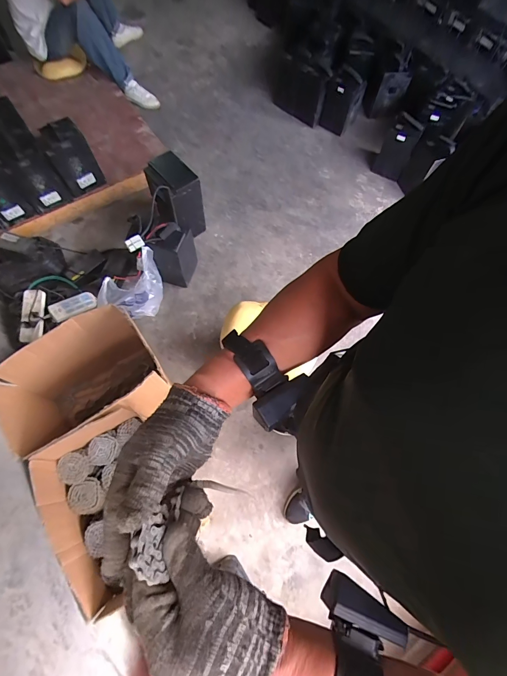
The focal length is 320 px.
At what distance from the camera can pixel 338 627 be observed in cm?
27.6

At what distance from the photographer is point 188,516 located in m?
0.31

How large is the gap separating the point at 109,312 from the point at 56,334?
0.18 m

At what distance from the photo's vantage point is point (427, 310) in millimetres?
201

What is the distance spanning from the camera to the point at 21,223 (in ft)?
4.94

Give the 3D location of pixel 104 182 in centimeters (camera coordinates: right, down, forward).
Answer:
(-72.5, -75.8, 157.7)

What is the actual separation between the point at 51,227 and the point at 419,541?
1.90 metres

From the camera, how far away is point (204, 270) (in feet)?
5.20

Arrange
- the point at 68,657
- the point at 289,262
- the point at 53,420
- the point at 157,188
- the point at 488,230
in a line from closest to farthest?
the point at 488,230 → the point at 68,657 → the point at 53,420 → the point at 157,188 → the point at 289,262

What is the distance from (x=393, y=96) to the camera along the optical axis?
1974 mm

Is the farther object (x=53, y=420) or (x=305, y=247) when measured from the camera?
(x=305, y=247)

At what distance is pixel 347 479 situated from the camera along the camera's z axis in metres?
0.29

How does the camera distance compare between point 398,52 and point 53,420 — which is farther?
point 398,52

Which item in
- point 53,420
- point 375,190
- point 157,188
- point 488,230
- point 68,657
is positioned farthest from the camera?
point 375,190

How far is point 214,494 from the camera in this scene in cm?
119.2

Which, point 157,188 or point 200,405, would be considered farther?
point 157,188

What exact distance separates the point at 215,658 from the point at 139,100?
235.9cm

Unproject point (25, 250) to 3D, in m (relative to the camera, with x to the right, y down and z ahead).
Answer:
(-0.968, -0.370, 1.377)

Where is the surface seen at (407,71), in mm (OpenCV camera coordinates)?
(907, -1571, 1908)

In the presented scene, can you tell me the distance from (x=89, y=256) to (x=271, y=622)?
156.7cm

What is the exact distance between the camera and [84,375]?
1305 millimetres

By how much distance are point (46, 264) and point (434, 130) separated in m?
1.95

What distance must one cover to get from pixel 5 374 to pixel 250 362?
105.5 centimetres
